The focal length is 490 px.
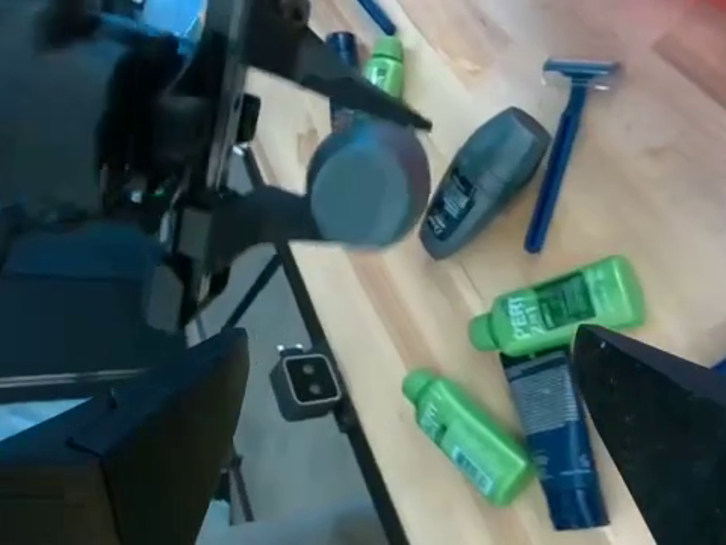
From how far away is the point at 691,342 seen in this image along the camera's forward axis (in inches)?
9.24

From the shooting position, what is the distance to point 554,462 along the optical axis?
0.255 meters

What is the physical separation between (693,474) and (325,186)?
151 millimetres

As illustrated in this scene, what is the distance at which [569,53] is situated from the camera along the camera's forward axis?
0.968ft

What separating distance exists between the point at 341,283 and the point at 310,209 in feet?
0.778

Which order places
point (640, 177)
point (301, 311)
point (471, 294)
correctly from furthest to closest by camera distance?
point (301, 311) > point (471, 294) > point (640, 177)

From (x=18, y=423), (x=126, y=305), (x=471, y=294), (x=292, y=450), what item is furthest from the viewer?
(x=126, y=305)

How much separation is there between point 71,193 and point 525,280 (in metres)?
0.246

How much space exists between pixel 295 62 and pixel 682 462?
6.57 inches

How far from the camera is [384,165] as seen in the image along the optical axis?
0.617 feet

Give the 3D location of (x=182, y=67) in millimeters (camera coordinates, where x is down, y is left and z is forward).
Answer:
(-75, 66, 182)

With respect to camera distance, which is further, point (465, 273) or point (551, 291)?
point (465, 273)

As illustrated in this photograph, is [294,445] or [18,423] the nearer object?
[294,445]

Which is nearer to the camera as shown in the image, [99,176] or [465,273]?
[99,176]

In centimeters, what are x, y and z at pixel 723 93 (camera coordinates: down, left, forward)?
(-8.8, -17.7, 23.4)

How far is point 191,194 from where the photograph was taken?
0.667ft

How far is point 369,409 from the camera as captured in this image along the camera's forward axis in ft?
1.294

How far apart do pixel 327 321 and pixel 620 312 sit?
0.859ft

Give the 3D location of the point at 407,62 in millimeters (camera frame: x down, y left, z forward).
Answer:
(-171, -37, 400)

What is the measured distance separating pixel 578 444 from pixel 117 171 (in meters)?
0.248

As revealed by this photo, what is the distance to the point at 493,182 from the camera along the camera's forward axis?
0.951ft

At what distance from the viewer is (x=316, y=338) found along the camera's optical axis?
0.453 m

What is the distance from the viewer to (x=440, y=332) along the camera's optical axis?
35.0 centimetres
